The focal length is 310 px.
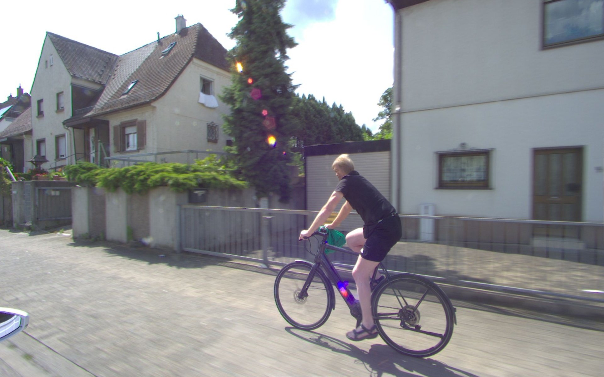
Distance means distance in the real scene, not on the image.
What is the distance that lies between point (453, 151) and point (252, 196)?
5430 millimetres

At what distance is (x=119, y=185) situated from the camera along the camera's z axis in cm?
796

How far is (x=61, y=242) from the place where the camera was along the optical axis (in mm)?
8339

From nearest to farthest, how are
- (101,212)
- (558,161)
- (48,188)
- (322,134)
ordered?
(558,161) → (101,212) → (48,188) → (322,134)

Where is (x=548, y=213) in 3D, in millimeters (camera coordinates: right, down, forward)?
(5578, 425, 6991)

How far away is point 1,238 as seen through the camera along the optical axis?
9219 mm

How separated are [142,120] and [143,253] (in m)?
10.4

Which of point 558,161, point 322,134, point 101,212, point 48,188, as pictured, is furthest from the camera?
point 322,134

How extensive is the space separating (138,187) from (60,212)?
7.18m

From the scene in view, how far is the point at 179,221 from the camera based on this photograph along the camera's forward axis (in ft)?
22.1

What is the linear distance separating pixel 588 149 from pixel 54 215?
1601 cm

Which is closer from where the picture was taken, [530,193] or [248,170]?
[530,193]

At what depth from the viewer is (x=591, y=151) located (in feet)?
21.0

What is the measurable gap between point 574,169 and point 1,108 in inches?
2046

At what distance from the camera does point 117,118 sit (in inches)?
638

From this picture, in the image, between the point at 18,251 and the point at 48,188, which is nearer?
the point at 18,251

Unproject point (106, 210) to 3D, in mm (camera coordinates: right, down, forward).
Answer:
(-5304, 420, 8375)

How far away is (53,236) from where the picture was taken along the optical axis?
940 cm

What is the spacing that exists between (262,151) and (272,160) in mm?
539

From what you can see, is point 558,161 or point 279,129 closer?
point 558,161

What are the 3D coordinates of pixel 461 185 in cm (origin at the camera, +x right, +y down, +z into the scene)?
(403, -22, 784)

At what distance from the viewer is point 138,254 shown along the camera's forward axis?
6669mm

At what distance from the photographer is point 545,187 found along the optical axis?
7035 millimetres
